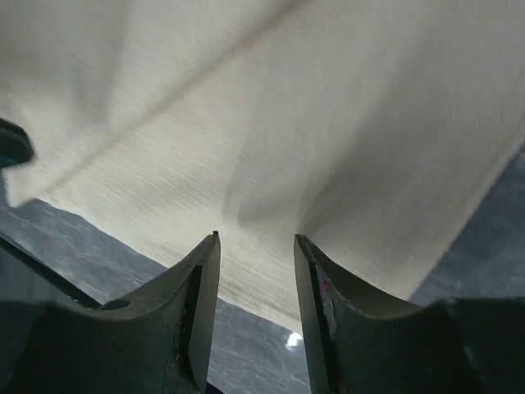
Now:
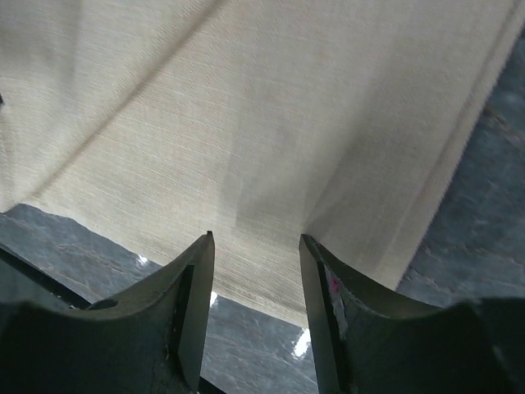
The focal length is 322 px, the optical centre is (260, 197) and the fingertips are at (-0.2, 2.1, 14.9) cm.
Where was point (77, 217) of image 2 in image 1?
[86, 216]
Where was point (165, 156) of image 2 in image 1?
[180, 169]
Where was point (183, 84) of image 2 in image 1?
[210, 105]
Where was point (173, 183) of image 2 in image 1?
[181, 197]
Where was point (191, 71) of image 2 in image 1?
[220, 95]
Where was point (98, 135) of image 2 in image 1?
[117, 143]
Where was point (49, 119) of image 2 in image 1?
[70, 125]
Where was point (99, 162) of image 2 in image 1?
[114, 167]
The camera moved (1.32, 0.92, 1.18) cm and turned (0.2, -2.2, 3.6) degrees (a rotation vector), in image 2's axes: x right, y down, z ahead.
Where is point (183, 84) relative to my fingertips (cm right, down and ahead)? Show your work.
Same point in image 1: (210, 105)
Lens distortion: small
Corrected for the turn = (210, 105) rotated by (-0.2, 2.2, -3.6) degrees = (217, 110)
Parallax in x = 217 − 183 = 34 px
Pixels from centre = 217 − 260 = -43 px
Depth = (focal length × move right − pixels from centre × move ahead) ÷ parallax = (322 × 1.32 − (-43) × 1.18) ÷ 34 = (425.04 − (-50.74)) ÷ 34 = 475.78 ÷ 34 = 14.0 cm
Right of the camera = (x − centre x) × depth ÷ focal length = (183 − 260) × 14.0 ÷ 322 = -3.3 cm
Down from the camera = (y − centre y) × depth ÷ focal length = (84 − 197) × 14.0 ÷ 322 = -4.9 cm
Offset = (right, down, depth) − fingertips = (-3.3, -4.9, 14.0) − (-0.2, 2.1, 14.9) = (-3.1, -7.0, -0.9) cm
Would closing now pinch that exact spot? no
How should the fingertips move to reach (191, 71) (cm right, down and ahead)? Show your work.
Same point in image 1: (220, 95)
Lens distortion: small
Corrected for the turn = (220, 95) rotated by (-0.2, 2.2, -3.6) degrees = (226, 99)
Parallax in x = 226 − 191 = 35 px
Pixels from centre = 226 − 260 = -34 px
Depth = (focal length × move right − pixels from centre × move ahead) ÷ parallax = (322 × 1.32 − (-34) × 1.18) ÷ 35 = (425.04 − (-40.12)) ÷ 35 = 465.16 ÷ 35 = 13.3 cm
Right of the camera = (x − centre x) × depth ÷ focal length = (191 − 260) × 13.3 ÷ 322 = -2.9 cm
Down from the camera = (y − centre y) × depth ÷ focal length = (71 − 197) × 13.3 ÷ 322 = -5.2 cm
Offset = (right, down, depth) − fingertips = (-2.9, -5.2, 13.3) − (-0.2, 2.1, 14.9) = (-2.7, -7.3, -1.6) cm
Would closing now pinch that exact spot? no
